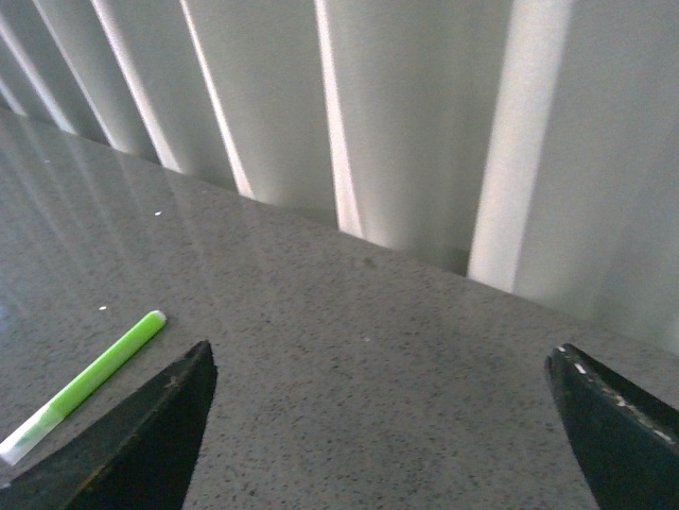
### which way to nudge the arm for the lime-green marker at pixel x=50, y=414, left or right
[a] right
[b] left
[b]

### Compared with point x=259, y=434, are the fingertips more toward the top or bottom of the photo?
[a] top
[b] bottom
[a]

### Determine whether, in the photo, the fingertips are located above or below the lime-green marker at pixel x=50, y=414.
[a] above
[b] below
[a]

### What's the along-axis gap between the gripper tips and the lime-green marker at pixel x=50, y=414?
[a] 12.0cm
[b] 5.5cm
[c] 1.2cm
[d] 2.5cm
[a]

